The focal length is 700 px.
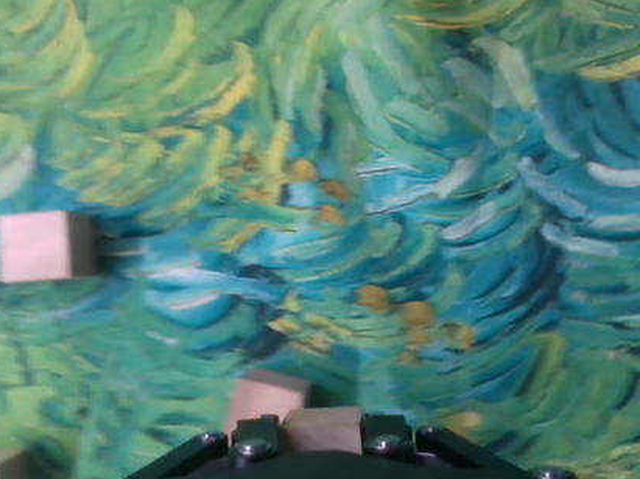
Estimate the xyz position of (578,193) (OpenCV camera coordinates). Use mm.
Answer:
(115, -20, 312)

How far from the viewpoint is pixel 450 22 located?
1.039 ft

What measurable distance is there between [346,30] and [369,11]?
0.044ft

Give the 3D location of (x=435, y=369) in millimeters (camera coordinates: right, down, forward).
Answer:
(52, 58, 315)

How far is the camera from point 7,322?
335 millimetres

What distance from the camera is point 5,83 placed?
33.8cm

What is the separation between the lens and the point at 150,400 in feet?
1.075

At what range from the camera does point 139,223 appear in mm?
330

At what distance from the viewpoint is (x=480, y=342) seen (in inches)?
12.39

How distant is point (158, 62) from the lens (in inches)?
13.00

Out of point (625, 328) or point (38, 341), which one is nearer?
point (625, 328)

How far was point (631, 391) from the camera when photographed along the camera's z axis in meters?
0.308

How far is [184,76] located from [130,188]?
2.29 inches

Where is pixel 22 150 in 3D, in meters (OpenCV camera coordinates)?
(-0.140, -0.042, 0.335)

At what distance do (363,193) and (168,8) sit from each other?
0.413 feet

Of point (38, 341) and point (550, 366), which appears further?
point (38, 341)

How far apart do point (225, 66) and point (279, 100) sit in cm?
3.0

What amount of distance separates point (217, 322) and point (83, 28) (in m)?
0.152

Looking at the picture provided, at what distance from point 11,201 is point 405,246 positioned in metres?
0.186

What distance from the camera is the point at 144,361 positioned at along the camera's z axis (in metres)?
0.328
